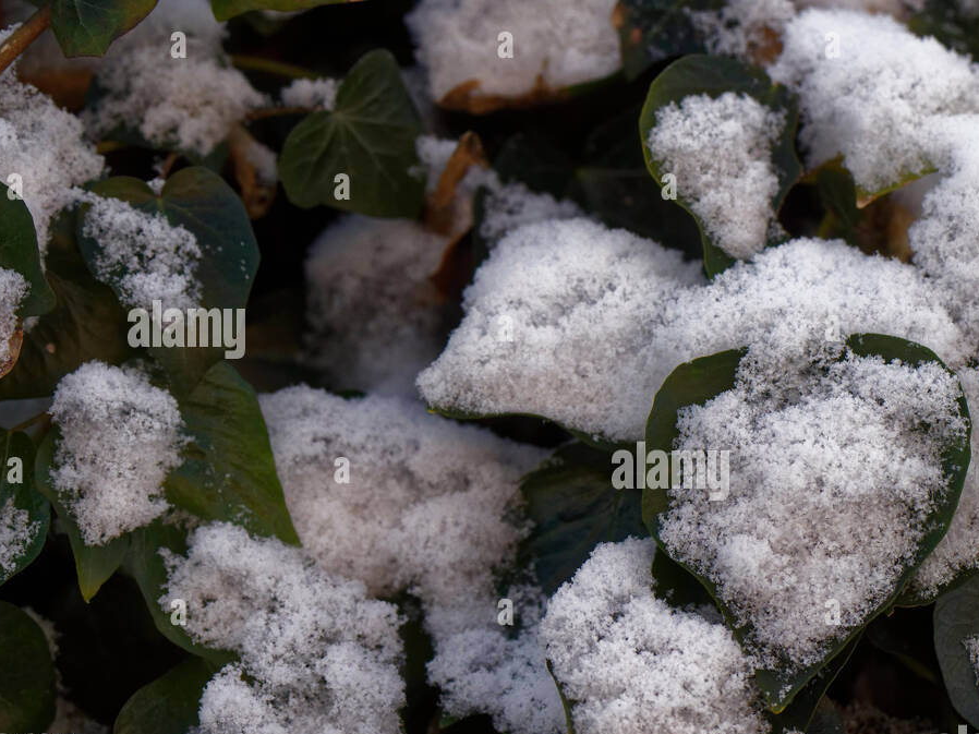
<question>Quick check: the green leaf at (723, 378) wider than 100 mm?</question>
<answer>No</answer>
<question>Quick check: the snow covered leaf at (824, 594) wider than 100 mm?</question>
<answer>No</answer>
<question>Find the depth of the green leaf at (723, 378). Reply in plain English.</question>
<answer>The green leaf at (723, 378) sits 0.299 m from the camera.</answer>
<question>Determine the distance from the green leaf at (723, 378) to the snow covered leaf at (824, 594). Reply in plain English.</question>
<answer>The green leaf at (723, 378) and the snow covered leaf at (824, 594) sit about 0.044 m from each other.</answer>
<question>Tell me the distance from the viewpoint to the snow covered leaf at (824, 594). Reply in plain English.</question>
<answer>The range from the camera to the snow covered leaf at (824, 594) is 0.285 m.</answer>
